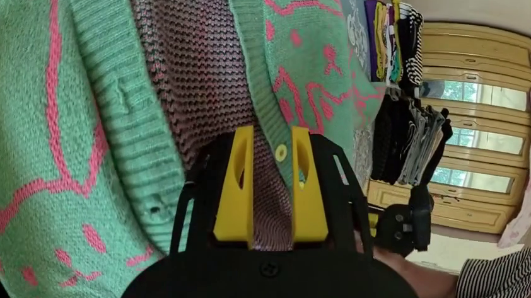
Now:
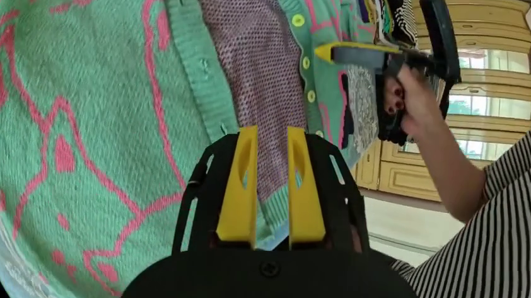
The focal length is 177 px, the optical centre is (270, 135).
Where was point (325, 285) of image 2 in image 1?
on the gripper
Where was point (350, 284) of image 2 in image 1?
on the gripper
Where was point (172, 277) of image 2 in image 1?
on the gripper
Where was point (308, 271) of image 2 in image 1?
on the gripper
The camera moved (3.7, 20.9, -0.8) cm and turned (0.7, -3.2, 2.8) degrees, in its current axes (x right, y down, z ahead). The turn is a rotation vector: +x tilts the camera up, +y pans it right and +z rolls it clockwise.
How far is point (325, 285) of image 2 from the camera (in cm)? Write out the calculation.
In image 1: it moves with the camera, so can't triangulate
Depth ≈ 4.1 cm
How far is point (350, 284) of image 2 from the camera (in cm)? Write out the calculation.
In image 1: it moves with the camera, so can't triangulate
Depth ≈ 4.1 cm
